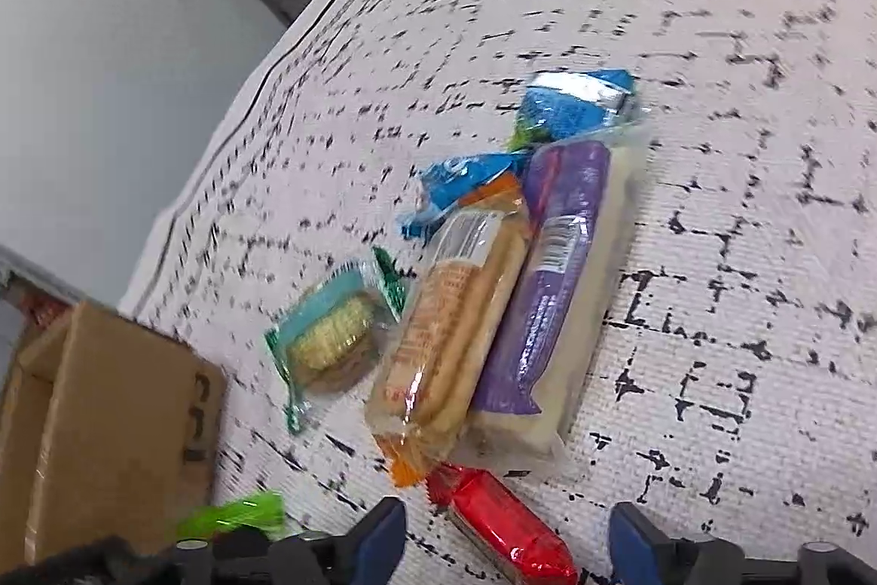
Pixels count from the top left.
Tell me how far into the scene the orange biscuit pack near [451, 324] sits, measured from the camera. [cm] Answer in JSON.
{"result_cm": 17.4}

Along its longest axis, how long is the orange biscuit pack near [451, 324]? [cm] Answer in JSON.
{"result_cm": 10.3}

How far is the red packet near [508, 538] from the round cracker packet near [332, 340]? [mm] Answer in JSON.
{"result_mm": 126}

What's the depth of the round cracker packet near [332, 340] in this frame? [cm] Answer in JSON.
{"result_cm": 23.7}

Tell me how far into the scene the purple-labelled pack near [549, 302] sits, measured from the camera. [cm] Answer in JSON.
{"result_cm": 17.4}

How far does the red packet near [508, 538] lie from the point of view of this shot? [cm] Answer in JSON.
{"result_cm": 15.7}

